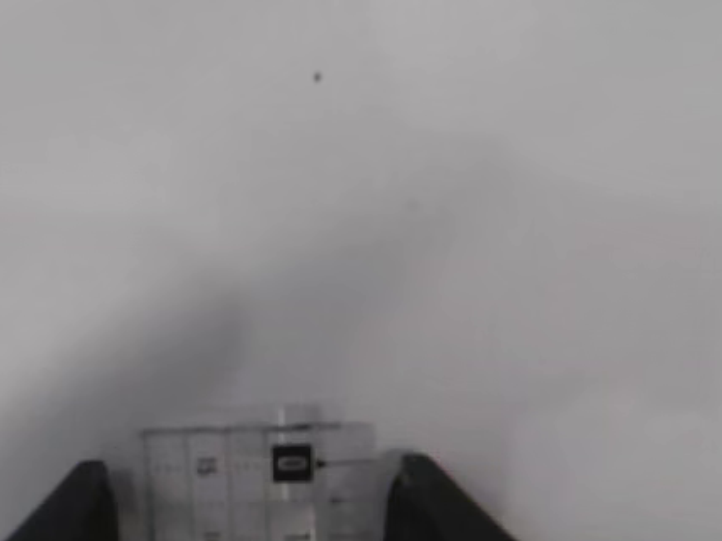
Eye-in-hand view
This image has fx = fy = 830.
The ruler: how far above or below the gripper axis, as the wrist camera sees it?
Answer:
0.006 m down
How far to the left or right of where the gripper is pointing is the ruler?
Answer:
0.002 m right
